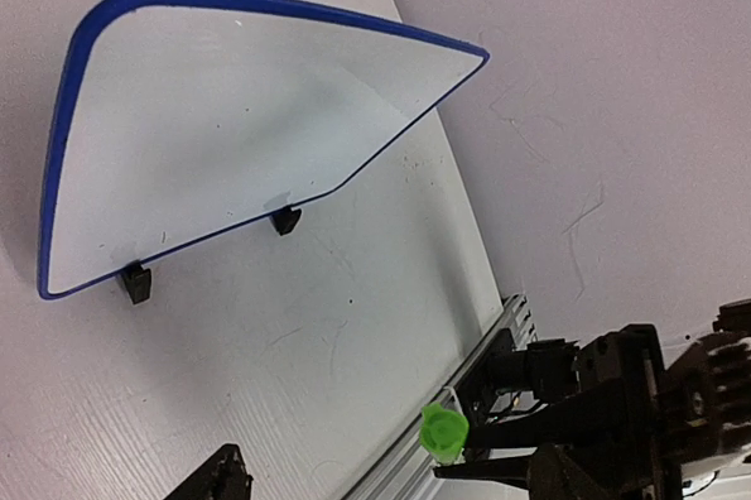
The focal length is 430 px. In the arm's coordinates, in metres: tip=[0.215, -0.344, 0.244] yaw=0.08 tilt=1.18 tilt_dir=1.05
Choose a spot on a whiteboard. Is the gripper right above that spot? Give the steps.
Whiteboard: at (241, 118)
Spot straight below the gripper: (99, 413)
Offset right in the picture: about -0.012 m (measured parallel to the ground, though from here the point appears right of the landing spot)
Offset up in the picture: about 0.137 m
Picture right, in the arm's axes = (cos(yaw), sin(yaw)) = (cos(0.08), sin(0.08)) = (0.997, 0.080)
Picture up, in the arm's axes = (-sin(yaw), cos(yaw)) = (-0.080, 0.997)
Move = offset right * picture right + offset up * picture up = -0.012 * (0.997, 0.080) + 0.137 * (-0.080, 0.997) = (-0.023, 0.136) m
Goal = tip + move = (0.215, -0.344) + (-0.023, 0.136) = (0.192, -0.208) m
Length of the move = sqrt((-0.023)^2 + 0.136^2) = 0.138 m
Lined up (within 0.02 m)? 0.138 >= 0.02, so no
